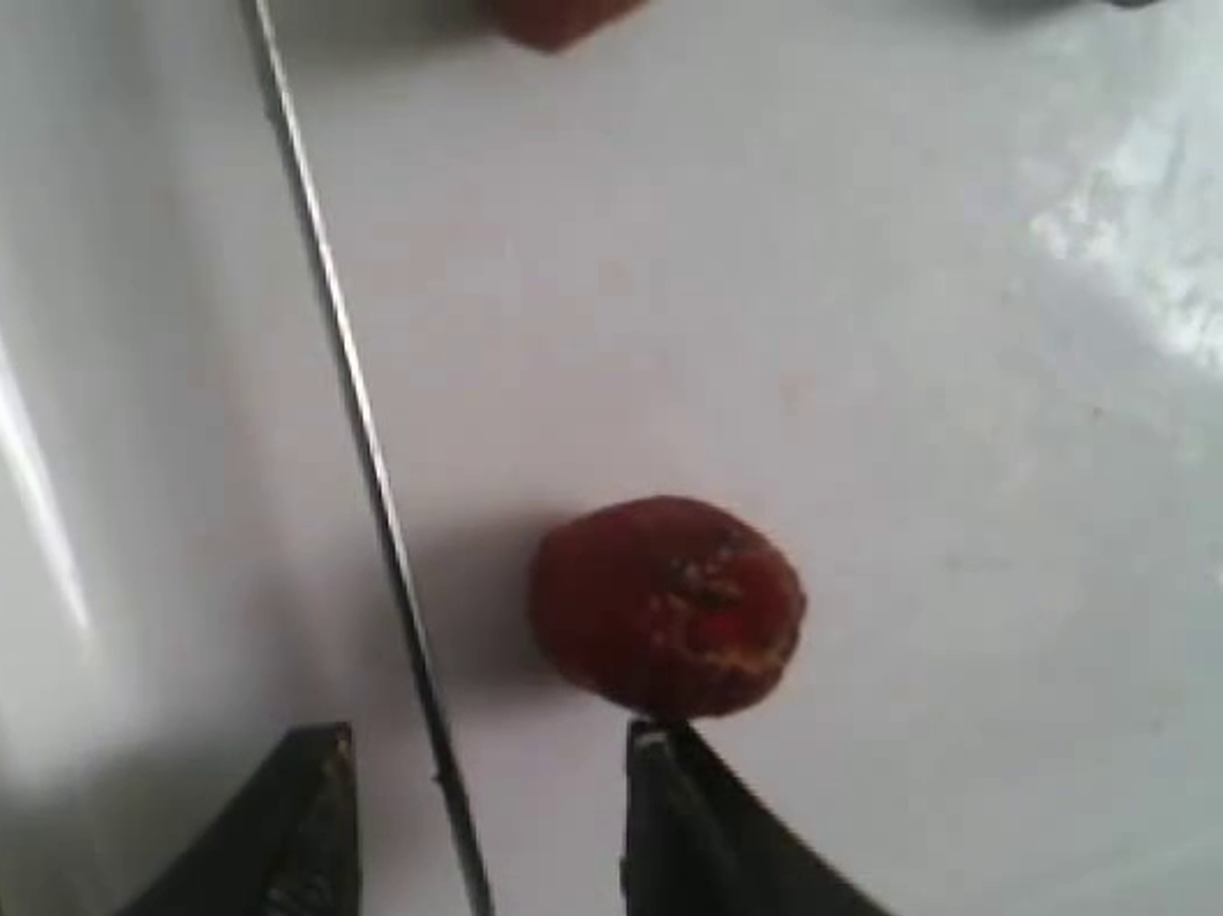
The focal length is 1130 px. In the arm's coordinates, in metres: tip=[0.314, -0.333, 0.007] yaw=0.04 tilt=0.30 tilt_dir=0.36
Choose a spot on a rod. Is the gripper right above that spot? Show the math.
Rod: pixel (445, 780)
Where the gripper would land: (454, 735)
Gap right in the image: about -0.001 m
Gap up in the image: about -0.006 m
Image right, in the arm's axes = (cos(yaw), sin(yaw)) = (cos(0.04), sin(0.04)) = (0.999, 0.040)
Image up, in the arm's axes = (-sin(yaw), cos(yaw)) = (-0.040, 0.999)
Move = gap right * image right + gap up * image up = -0.001 * (0.999, 0.040) + (-0.006) * (-0.040, 0.999) = (-0.001, -0.006) m
New position = tip + move = (0.314, -0.333) + (-0.001, -0.006) = (0.313, -0.339) m
Length of the move = sqrt((-0.001)^2 + (-0.006)^2) = 0.006 m
Lined up (within 0.02 m)? 0.006 < 0.02, so yes
